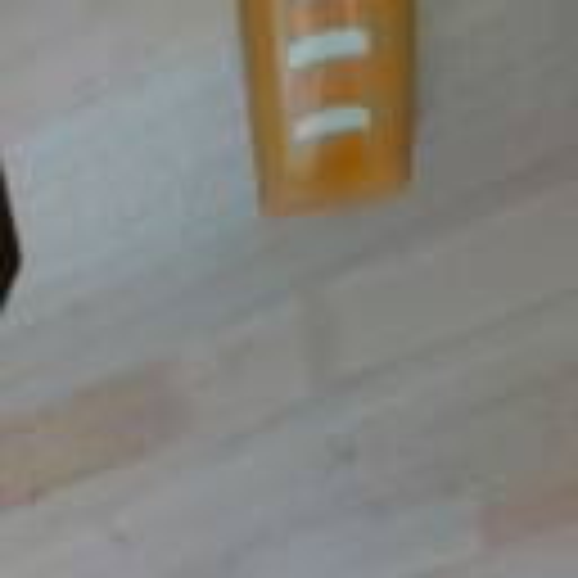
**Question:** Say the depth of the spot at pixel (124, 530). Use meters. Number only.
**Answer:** 0.241

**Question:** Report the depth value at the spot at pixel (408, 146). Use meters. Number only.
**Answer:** 0.158

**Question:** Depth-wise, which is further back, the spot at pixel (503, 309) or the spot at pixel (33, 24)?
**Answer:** spot at pixel (503, 309)

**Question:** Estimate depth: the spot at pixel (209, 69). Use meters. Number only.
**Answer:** 0.162

